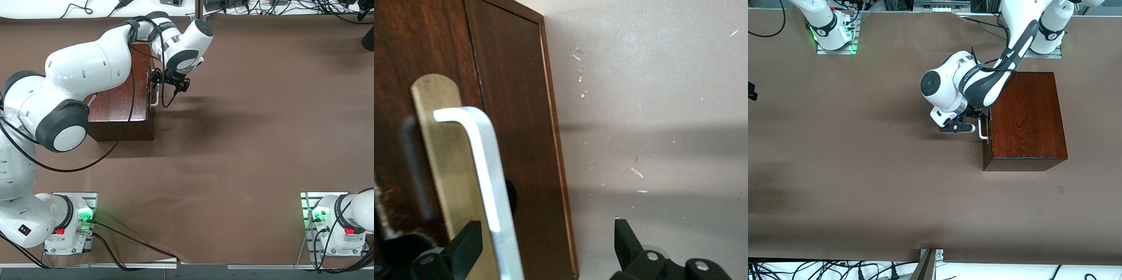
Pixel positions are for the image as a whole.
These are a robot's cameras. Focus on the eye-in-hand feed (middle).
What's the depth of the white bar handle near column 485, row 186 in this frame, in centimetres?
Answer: ~12.7 cm
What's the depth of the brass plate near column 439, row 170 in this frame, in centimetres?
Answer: ~13.3 cm
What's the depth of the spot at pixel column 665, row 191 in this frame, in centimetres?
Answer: ~23.7 cm
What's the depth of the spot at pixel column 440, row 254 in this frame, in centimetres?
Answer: ~11.2 cm
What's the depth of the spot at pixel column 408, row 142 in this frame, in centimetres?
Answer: ~12.1 cm
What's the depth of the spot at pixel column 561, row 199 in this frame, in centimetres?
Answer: ~27.9 cm
